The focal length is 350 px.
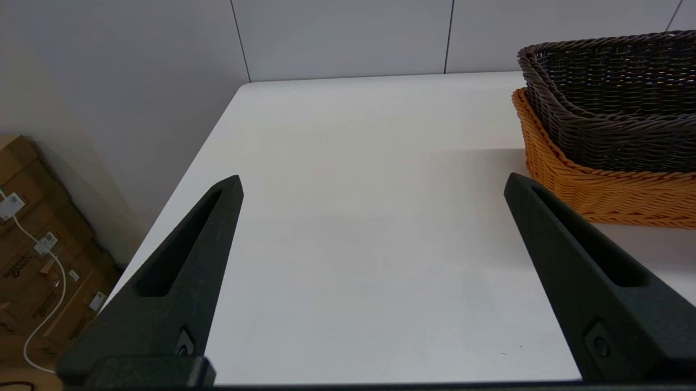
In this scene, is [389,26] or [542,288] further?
[389,26]

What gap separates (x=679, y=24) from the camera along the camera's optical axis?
0.657 meters

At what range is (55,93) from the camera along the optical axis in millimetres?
683

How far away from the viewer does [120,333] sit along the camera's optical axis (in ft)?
0.211

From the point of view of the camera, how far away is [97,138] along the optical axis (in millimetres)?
755

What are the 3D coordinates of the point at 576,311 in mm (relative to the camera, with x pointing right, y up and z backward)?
(55, -27, -85)

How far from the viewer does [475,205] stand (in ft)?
1.340

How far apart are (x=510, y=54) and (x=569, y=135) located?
1.394 ft

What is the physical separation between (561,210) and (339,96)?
570mm

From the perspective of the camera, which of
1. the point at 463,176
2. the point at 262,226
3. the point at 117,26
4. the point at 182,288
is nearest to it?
the point at 182,288

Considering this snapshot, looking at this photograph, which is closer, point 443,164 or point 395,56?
point 443,164

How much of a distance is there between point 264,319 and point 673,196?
39.4 centimetres

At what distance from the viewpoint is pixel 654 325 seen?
0.216ft

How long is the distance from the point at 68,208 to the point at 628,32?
132.4cm

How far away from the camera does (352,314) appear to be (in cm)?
30.8

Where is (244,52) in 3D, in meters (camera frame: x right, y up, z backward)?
(-0.202, 0.277, -0.653)

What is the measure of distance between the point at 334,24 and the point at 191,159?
440 mm

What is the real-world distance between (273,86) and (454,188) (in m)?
0.418

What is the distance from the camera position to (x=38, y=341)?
82.0 cm

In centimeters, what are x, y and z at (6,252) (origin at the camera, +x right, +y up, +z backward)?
(-72.6, -10.9, -72.9)

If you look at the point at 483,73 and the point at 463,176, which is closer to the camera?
the point at 463,176

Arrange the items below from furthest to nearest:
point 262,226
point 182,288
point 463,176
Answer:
point 463,176, point 262,226, point 182,288

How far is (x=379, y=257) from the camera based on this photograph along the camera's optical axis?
356 millimetres
